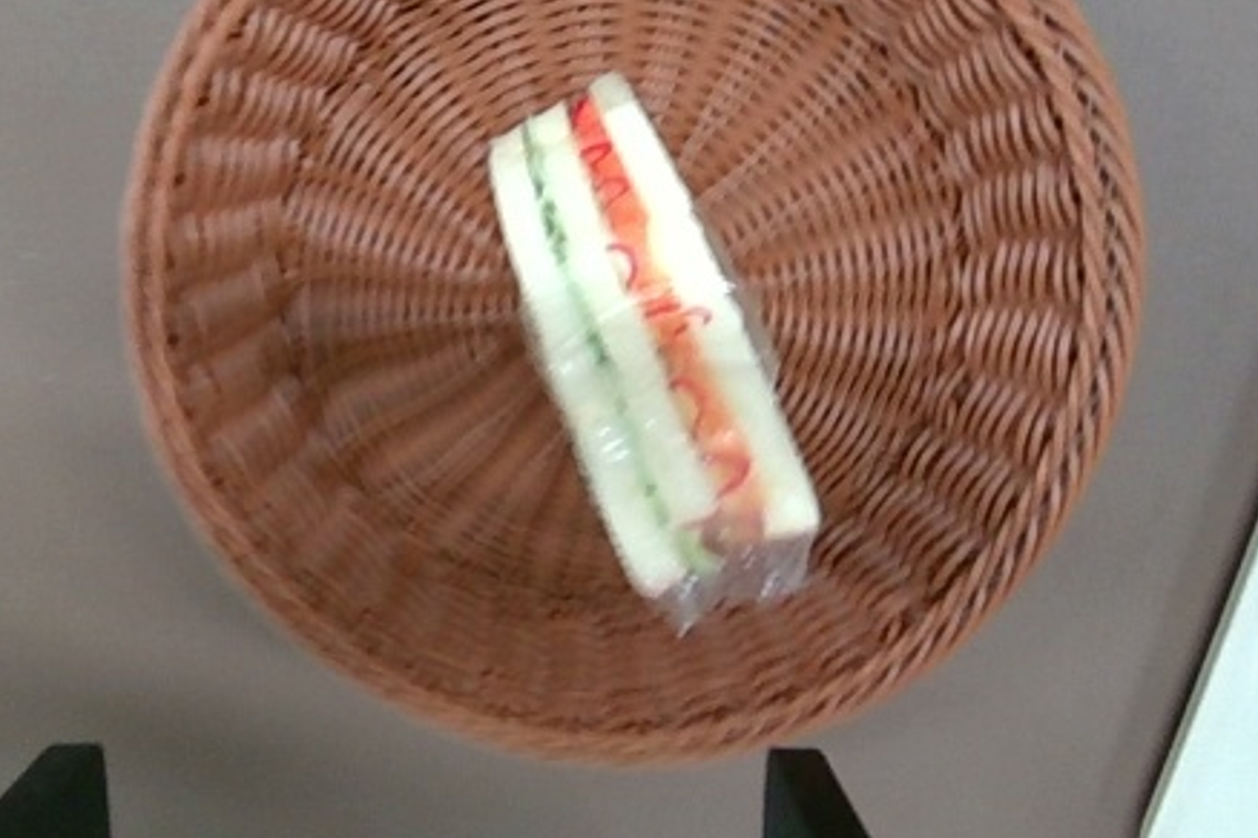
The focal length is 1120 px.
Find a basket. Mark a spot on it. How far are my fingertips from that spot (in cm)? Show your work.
Where the fingertips would meet: at (445, 764), depth ≈ 16.3 cm
Basket: at (868, 70), depth ≈ 33.9 cm
Ahead = object depth − fingertip depth = 33.9 − 16.3 = 17.6 cm
Right of the fingertips ≈ 11.6 cm
Down from the fingertips ≈ -15.6 cm
Distance = √(ahead² + right² + down²) = √(17.6² + 11.6² + (-15.6)²) = 26.2 cm
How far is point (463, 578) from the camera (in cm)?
39.0
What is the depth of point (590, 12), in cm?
34.0
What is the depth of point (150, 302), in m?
0.332
